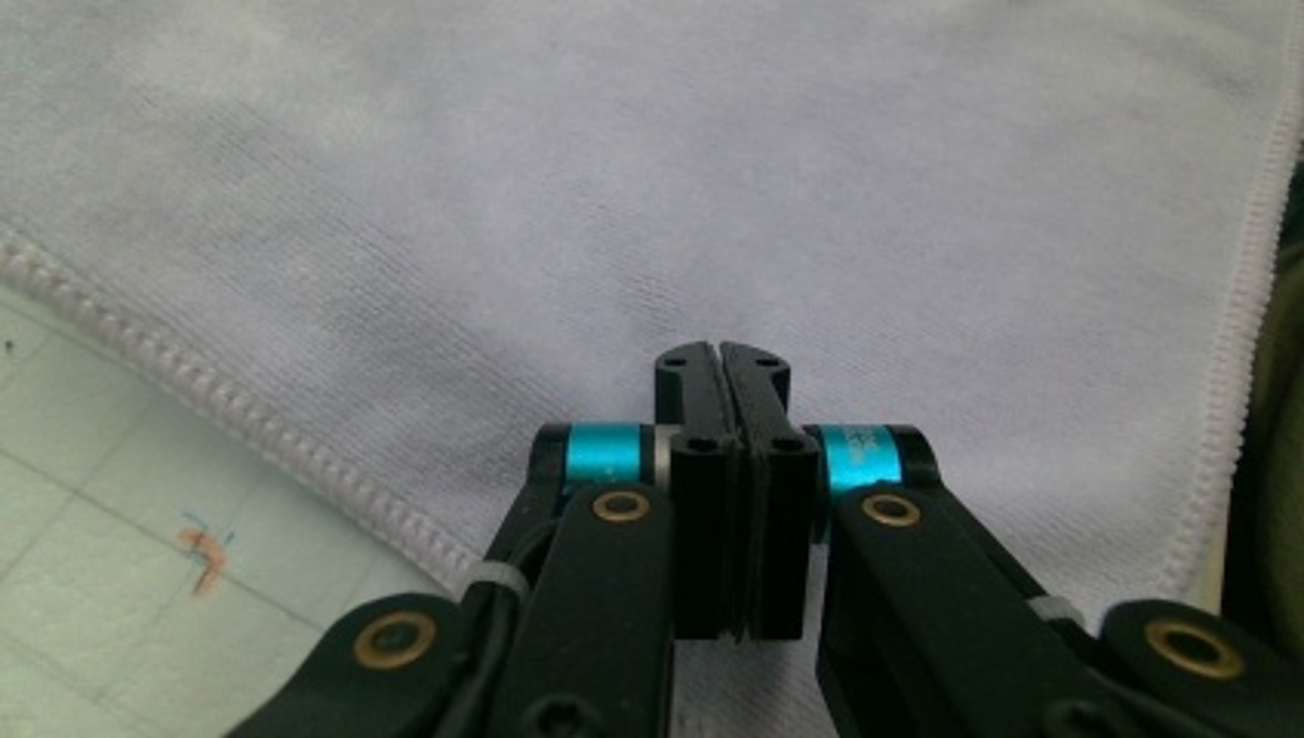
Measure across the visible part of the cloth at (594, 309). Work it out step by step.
Physical size ≈ 22.7 cm
Edges: (59, 309), (1259, 309)
Size in pixels = 1259 - 59 = 1200 px
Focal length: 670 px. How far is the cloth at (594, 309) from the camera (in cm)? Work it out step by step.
Distance = focal length · physical size / size in pixels = 670 · 22.7 / 1200 = 12.7 cm
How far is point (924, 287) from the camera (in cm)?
13.1
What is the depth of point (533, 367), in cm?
11.8
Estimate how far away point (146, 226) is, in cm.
12.3
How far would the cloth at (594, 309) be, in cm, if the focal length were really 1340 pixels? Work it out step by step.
Distance = focal length · physical size / size in pixels = 1340 · 22.7 / 1200 = 25.3 cm
